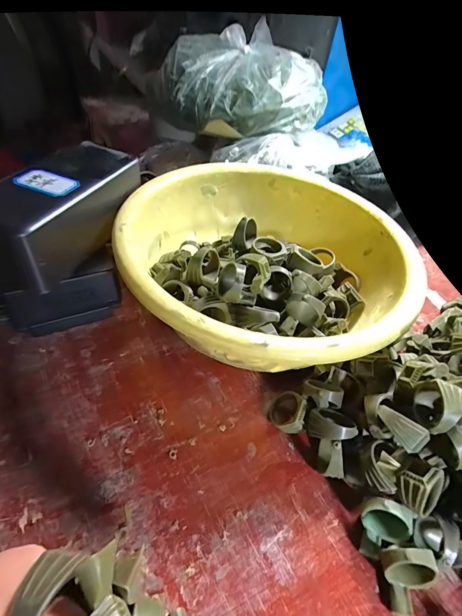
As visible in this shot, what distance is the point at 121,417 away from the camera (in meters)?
0.21

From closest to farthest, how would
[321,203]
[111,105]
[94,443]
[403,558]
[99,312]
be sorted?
[403,558], [94,443], [99,312], [321,203], [111,105]

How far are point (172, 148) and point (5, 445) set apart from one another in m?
0.37

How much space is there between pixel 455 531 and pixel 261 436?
11.2cm

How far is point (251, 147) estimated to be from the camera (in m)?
0.37

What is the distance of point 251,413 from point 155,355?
0.280 feet

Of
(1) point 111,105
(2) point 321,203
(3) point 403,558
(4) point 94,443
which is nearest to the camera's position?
(3) point 403,558

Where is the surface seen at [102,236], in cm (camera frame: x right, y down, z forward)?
(-9.8, -5.4, 24.7)

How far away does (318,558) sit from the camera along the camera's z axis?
6.88 inches

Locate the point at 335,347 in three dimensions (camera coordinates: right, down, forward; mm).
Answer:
(57, 22, 179)

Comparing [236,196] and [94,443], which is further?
[236,196]

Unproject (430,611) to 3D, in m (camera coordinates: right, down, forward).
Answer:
(0.101, 0.153, 0.165)

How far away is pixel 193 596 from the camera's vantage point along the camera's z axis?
6.25 inches

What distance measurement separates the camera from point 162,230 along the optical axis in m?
0.29

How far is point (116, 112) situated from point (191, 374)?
0.75 meters

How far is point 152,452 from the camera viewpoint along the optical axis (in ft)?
0.66

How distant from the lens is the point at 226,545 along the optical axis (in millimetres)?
174

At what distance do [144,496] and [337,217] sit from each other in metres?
0.28

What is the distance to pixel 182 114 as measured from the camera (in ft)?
1.23

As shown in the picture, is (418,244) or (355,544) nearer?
(355,544)

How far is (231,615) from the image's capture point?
0.510 ft
